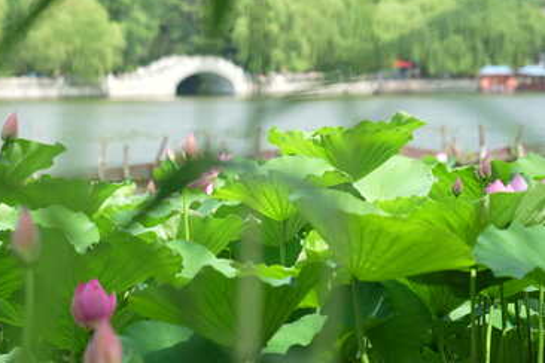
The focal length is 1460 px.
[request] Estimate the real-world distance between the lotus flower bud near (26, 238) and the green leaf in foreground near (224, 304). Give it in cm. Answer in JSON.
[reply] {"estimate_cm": 90}
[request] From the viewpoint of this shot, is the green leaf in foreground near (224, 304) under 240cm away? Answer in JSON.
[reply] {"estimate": false}
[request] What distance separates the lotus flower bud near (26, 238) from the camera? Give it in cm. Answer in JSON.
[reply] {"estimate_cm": 277}
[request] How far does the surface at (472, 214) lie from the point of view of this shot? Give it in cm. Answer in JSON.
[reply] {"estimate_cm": 407}
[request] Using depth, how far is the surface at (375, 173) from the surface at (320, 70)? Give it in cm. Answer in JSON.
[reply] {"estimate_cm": 282}
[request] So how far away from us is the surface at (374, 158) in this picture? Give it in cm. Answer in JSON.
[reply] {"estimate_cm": 526}
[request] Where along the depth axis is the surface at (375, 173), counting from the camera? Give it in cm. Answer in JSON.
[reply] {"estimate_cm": 523}
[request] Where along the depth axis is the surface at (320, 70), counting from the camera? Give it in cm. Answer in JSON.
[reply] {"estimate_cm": 247}
